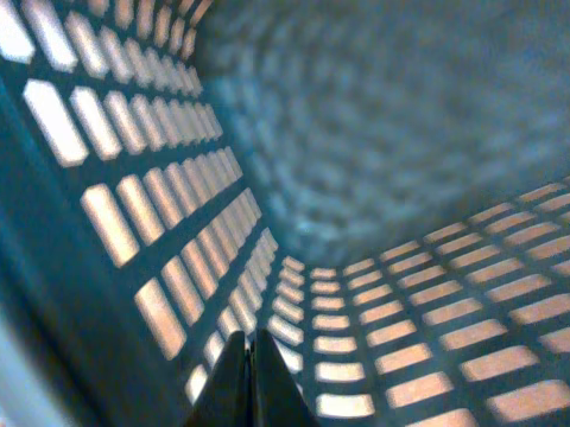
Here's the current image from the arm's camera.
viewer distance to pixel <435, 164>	33.5cm
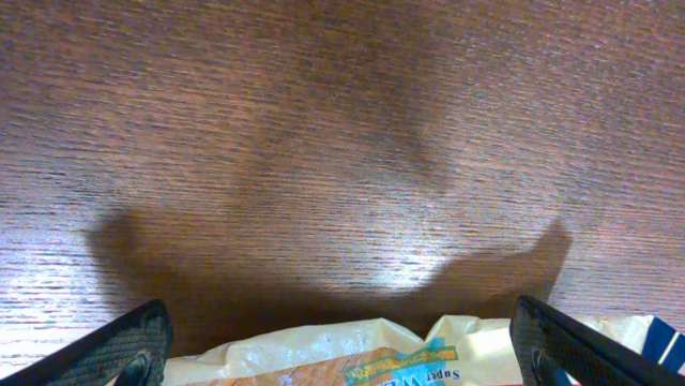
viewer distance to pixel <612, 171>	11.6cm
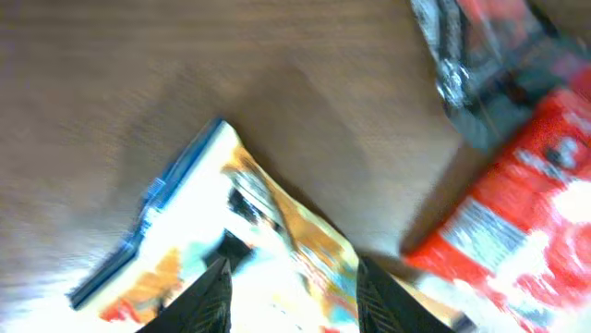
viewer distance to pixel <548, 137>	16.6cm
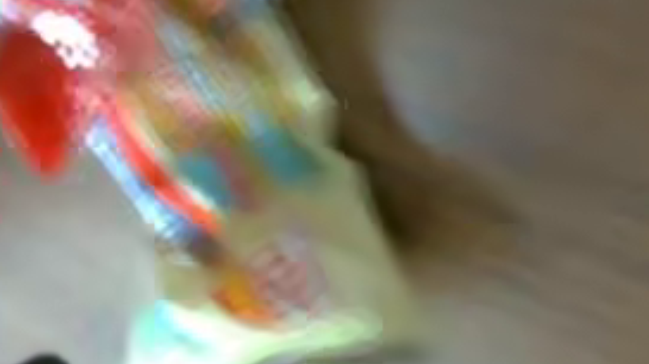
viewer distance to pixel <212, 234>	25.6cm
